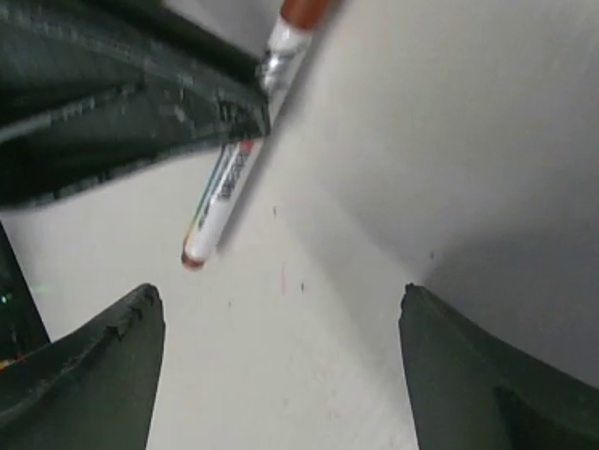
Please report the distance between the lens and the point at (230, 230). Around 219 mm
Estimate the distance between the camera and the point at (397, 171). Around 151 mm
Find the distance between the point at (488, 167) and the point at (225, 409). Around 155 mm
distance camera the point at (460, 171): Around 137 mm
